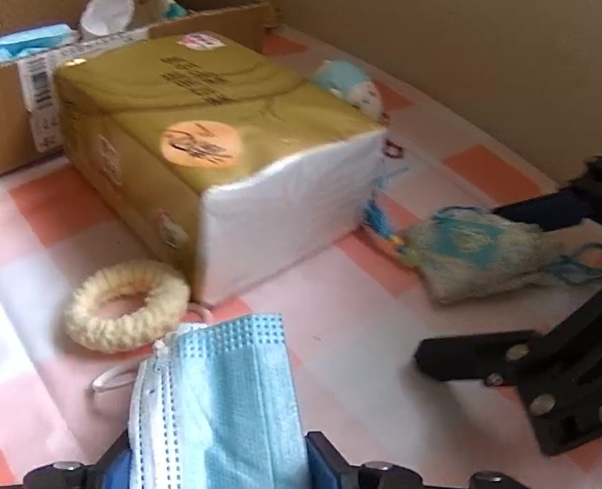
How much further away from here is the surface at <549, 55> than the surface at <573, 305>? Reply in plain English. The surface at <549, 55> is 0.069 metres farther back.
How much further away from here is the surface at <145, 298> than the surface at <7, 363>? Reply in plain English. The surface at <145, 298> is 0.032 metres farther back.
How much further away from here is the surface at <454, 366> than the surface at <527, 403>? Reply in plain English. The surface at <454, 366> is 0.044 metres farther back.
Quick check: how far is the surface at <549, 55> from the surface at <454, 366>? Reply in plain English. About 0.249 metres apart.
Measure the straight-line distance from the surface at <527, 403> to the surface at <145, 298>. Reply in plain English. Somewhere around 0.146 metres.
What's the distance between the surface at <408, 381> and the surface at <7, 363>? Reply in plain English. 0.155 metres or so.
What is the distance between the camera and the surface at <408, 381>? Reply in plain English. 0.192 metres.
